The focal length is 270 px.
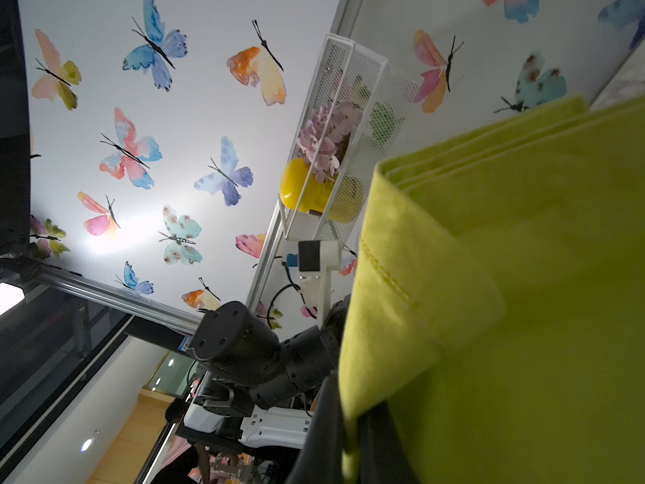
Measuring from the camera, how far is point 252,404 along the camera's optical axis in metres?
0.296

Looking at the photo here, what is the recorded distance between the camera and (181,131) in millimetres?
567

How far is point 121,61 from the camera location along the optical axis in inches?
20.65

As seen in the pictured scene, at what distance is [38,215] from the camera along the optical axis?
69.1 centimetres

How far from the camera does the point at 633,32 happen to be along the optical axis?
35.4 cm

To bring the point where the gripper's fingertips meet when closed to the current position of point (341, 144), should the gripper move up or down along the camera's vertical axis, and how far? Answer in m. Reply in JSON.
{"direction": "up", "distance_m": 0.166}

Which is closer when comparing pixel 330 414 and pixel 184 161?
pixel 330 414

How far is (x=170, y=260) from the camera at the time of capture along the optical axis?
2.338ft

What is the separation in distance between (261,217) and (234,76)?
0.856 ft

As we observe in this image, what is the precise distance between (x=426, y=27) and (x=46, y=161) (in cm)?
80.6

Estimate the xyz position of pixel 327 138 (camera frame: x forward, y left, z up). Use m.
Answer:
(0.335, -0.009, 0.120)

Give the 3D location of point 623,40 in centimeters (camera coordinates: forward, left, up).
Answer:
(36.1, -44.3, 27.7)

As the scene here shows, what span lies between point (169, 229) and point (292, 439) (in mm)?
514

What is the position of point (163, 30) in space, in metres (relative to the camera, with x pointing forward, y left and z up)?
(0.488, 0.271, 0.340)

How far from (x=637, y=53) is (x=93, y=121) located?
917 millimetres

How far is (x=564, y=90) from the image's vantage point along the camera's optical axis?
1.327ft

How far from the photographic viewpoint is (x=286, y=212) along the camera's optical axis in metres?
0.468

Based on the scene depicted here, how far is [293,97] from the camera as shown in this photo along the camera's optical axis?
19.61 inches

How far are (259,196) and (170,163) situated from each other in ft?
0.643

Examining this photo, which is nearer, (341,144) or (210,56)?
(341,144)

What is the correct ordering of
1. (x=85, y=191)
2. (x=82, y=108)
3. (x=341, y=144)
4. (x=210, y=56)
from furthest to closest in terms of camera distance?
1. (x=85, y=191)
2. (x=82, y=108)
3. (x=210, y=56)
4. (x=341, y=144)

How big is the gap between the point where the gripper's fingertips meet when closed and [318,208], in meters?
0.316

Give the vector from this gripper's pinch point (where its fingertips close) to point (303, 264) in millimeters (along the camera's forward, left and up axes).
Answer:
(182, 26, 29)

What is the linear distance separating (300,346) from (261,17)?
48.1 cm

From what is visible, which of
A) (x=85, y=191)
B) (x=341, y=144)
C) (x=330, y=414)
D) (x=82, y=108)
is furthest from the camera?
(x=85, y=191)

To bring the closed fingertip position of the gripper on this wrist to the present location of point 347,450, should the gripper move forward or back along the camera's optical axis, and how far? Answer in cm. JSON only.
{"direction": "back", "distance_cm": 2.3}

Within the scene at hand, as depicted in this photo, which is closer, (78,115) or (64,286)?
(78,115)
